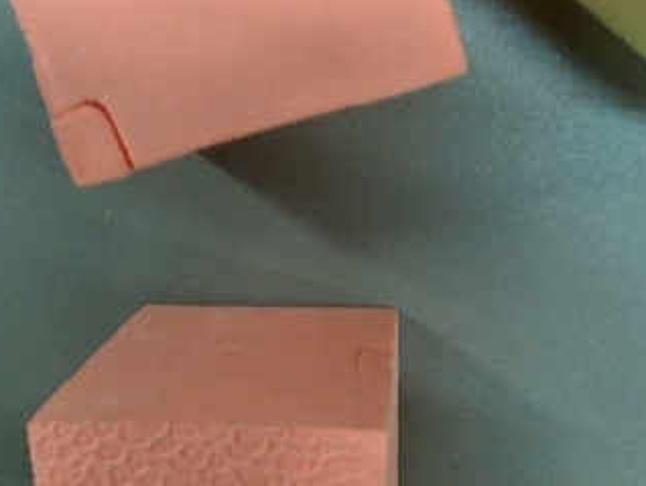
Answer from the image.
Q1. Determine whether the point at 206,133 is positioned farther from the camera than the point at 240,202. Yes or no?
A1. no

